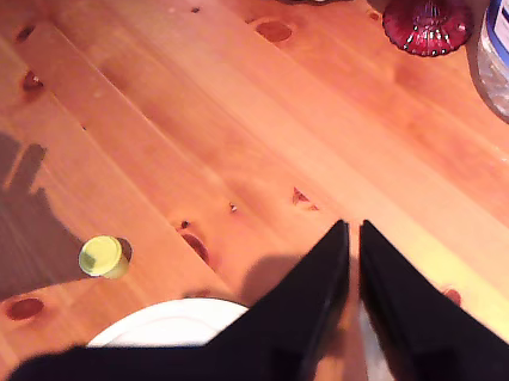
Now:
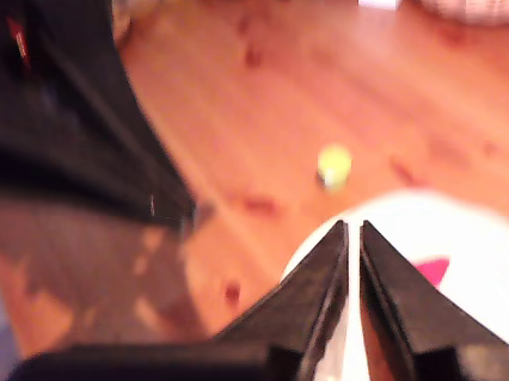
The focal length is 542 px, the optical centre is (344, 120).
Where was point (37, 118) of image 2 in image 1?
out of view
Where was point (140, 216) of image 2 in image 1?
out of view
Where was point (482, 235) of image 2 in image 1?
hidden
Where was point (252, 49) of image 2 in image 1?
[32, 72]
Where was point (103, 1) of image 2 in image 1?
moved
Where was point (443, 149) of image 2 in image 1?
[245, 199]
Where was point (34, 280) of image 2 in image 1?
out of view
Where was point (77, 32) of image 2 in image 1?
out of view
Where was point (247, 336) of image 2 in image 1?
on the gripper
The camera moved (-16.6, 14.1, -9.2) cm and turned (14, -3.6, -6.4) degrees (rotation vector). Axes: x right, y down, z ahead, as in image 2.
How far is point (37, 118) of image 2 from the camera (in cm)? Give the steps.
In image 1: out of view, so can't triangulate
Estimated depth ≈ 15.0 cm
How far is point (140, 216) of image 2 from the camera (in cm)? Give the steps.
In image 1: out of view, so can't triangulate
Estimated depth ≈ 15.9 cm
